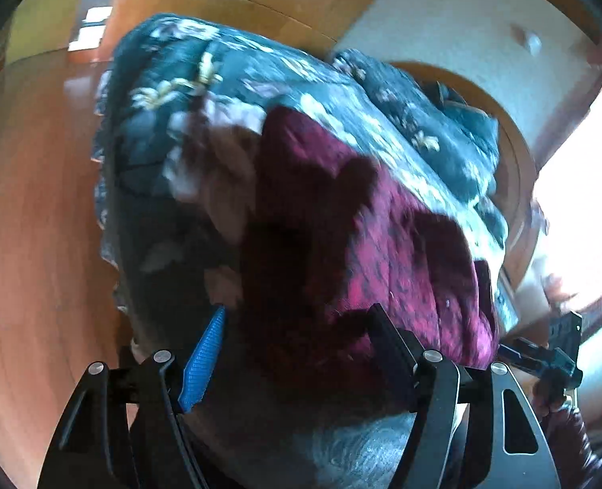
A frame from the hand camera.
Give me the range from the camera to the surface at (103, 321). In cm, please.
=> 46.1 cm.
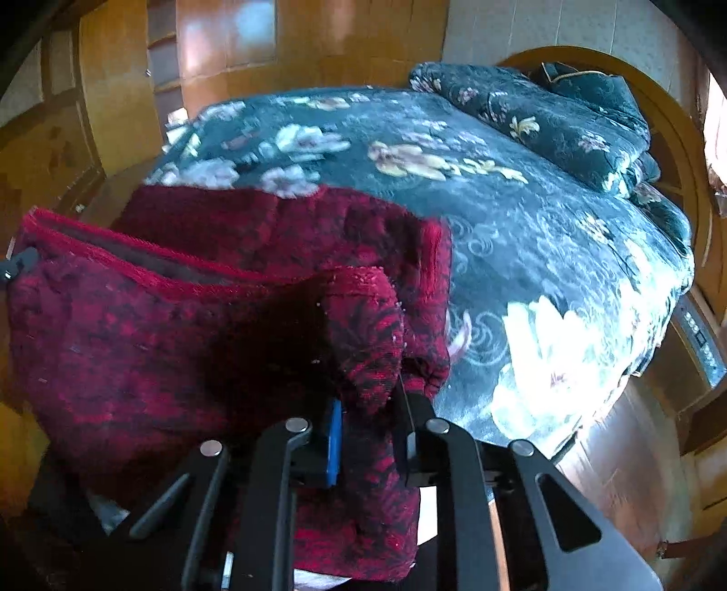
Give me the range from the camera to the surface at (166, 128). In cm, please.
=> 149.2 cm.
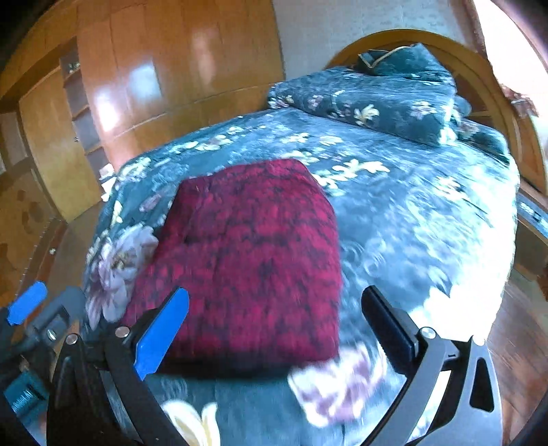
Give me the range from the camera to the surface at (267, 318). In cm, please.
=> 16.0 cm.
